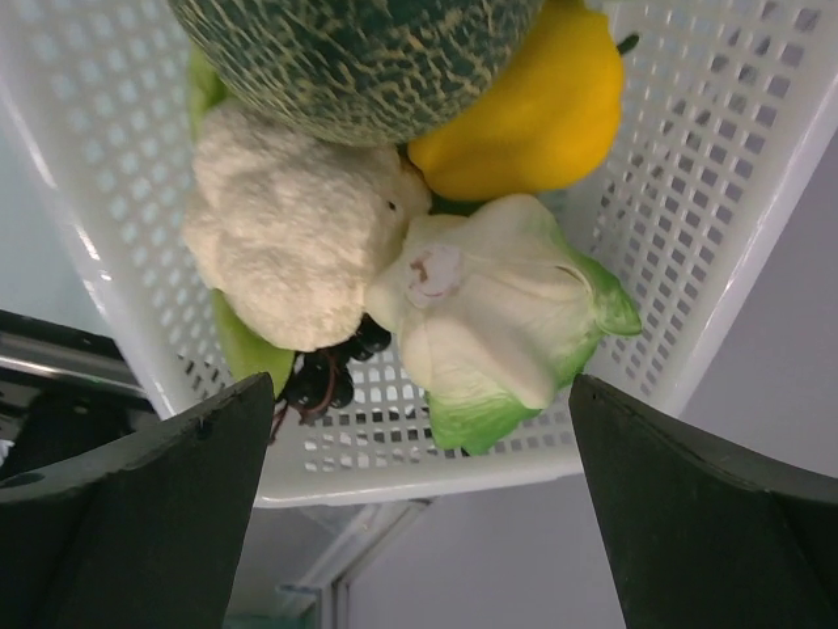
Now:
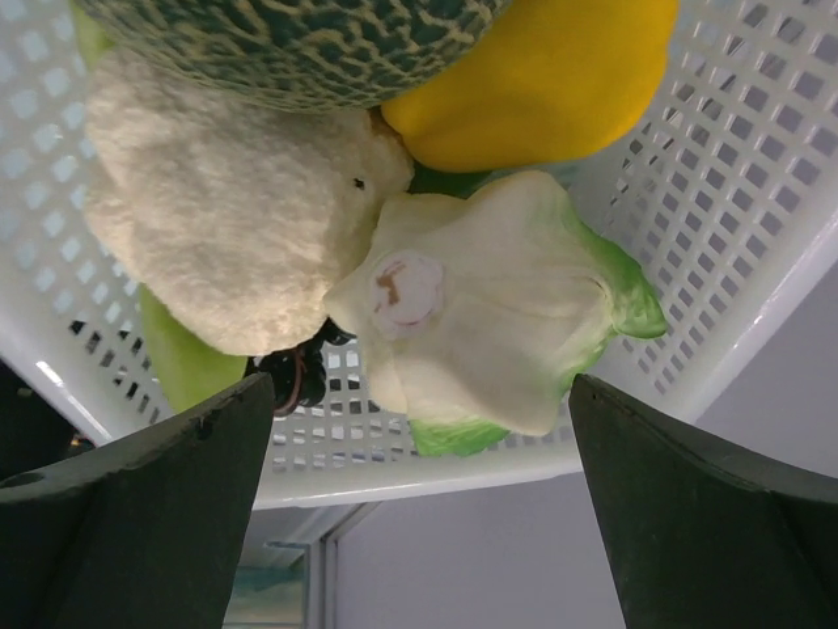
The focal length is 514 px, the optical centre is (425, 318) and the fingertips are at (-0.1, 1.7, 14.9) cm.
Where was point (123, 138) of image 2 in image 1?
[221, 168]
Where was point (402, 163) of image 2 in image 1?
[423, 194]
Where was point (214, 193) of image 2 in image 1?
[286, 208]
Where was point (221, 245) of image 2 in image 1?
[288, 249]
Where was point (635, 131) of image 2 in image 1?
[607, 171]
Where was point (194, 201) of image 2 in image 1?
[271, 213]
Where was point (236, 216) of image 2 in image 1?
[301, 226]
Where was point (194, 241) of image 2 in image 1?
[268, 245]
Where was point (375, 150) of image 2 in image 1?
[403, 182]
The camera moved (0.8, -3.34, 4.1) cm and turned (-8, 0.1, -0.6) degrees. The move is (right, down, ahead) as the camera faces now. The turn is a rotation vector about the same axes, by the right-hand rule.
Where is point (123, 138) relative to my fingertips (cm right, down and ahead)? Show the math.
In image 1: (221, 168)
Lens distortion: small
With the camera's turn undone = (221, 168) rotated by (8, -0.1, 0.6) degrees = (211, 84)
Parallax in x = 211 - 123 = 88 px
Pixels from centre = 211 - 425 = -214 px
Depth = (focal length * move right - pixels from centre * move ahead) / parallax = (514 * 0.8 - (-214) * 4.1) / 88 = (411.2 - (-877.4)) / 88 = 1288.6 / 88 = 14.6 cm
Right of the camera = (x - centre x) * depth / focal length = (123 - 425) * 14.6 / 514 = -8.6 cm
Down from the camera = (y - centre y) * depth / focal length = (138 - 318) * 14.6 / 514 = -5.1 cm
Offset = (right, down, depth) - fingertips = (-8.6, -5.1, 14.6) - (-0.1, 1.7, 14.9) = (-8.5, -6.8, -0.3) cm
Between the fingers? no
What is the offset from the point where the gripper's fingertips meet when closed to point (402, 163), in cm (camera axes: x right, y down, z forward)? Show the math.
In image 1: (423, 194)
Lens distortion: small
With the camera's turn undone = (423, 194) rotated by (8, -0.1, 0.6) degrees = (424, 115)
Parallax in y = 115 - 163 = -48 px
Pixels from centre = 115 - 318 = -203 px
Depth = (focal length * move down - pixels from centre * move ahead) / parallax = (514 * (-3.34) - (-203) * 4.1) / (-48) = (-1716.76 - (-832.3)) / (-48) = -884.46 / (-48) = 18.4 cm
Right of the camera = (x - centre x) * depth / focal length = (402 - 425) * 18.4 / 514 = -0.8 cm
Down from the camera = (y - centre y) * depth / focal length = (163 - 318) * 18.4 / 514 = -5.5 cm
Offset = (right, down, depth) - fingertips = (-0.8, -5.5, 18.4) - (-0.1, 1.7, 14.9) = (-0.7, -7.2, 3.5) cm
Between the fingers? no
